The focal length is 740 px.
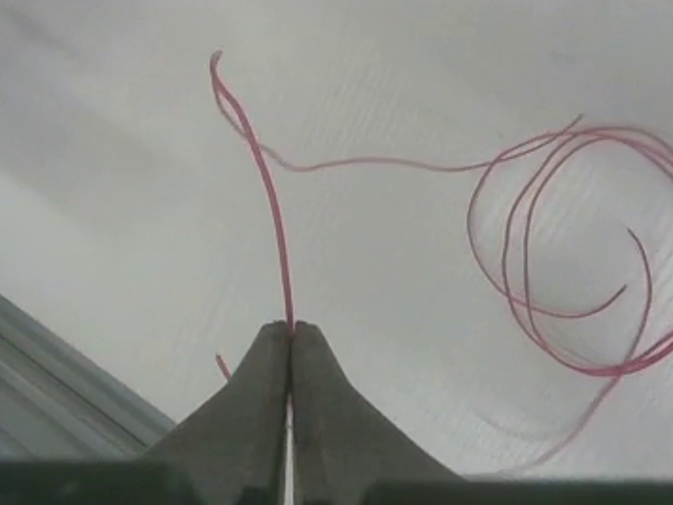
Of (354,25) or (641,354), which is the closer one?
(641,354)

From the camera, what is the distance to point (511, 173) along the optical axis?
1.162 ft

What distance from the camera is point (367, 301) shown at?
0.382 metres

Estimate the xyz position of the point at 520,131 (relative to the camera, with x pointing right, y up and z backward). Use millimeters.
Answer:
(86, 57, -352)

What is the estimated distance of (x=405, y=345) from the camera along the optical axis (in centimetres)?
37.5

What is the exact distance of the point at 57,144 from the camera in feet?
1.468

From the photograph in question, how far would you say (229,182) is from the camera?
0.407 metres

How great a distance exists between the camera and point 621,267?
33.9cm

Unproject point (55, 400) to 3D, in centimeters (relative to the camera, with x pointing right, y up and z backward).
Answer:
(-17.8, -9.4, -45.6)

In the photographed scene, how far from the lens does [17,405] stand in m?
0.468

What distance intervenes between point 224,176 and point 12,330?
0.184 meters

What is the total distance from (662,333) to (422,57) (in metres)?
0.170

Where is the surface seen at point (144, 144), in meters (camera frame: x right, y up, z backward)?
(-0.112, 0.063, -0.425)

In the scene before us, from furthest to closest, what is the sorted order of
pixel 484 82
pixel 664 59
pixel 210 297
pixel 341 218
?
pixel 210 297 → pixel 341 218 → pixel 484 82 → pixel 664 59

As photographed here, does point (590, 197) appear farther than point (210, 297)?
No

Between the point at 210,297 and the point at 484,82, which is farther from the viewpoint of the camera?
the point at 210,297

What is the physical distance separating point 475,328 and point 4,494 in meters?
0.341

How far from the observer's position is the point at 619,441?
1.124 ft

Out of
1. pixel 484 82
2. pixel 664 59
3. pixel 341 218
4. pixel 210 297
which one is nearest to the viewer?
pixel 664 59

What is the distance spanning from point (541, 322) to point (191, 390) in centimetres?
19.8

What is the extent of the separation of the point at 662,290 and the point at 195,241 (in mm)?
240

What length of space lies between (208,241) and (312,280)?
0.218 ft

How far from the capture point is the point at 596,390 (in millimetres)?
345
